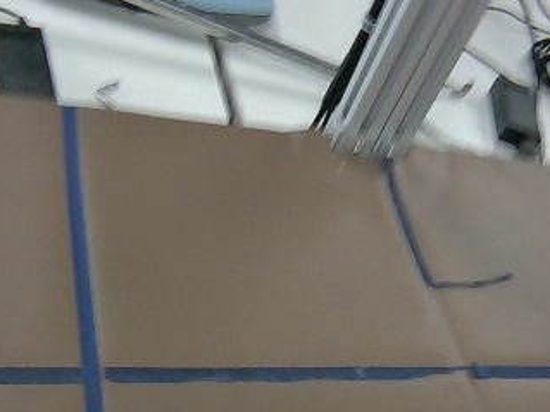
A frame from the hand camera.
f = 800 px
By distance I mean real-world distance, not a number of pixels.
- Between the point at (333, 174) and the point at (135, 52), what's the distance? Roughly is fine. Reply in plain English.
- Close to 10 inches.
- Between the point at (511, 90) and the point at (180, 19), what's the distance? Roughly is fine. Reply in plain English.
- Close to 15 inches.
- Between the point at (133, 195) and the point at (23, 295), what's the distance? Roughly is fine. Reply in plain English.
- Close to 4 inches.
- Tell me the distance from the camera to the point at (133, 195). Roughly is fine. Reply in plain English.
- It's roughly 22 inches from the lens.
- Tell me how far into the scene the point at (180, 19) sits, measured from the camera. Roughly is fine. Reply in plain English.
- It's roughly 31 inches from the lens.
- I want to know how far the point at (333, 174) is from the camera. Roughly is fine. Reply in plain English.
- Estimated at 25 inches.
- What depth does the camera see the point at (23, 295) at? Roughly is fine. Reply in plain English.
- 18 inches, roughly.
- Tell me how far into the scene the point at (533, 280) sits, measured from the camera. Roughly is fine. Reply in plain English.
- It's about 25 inches away.
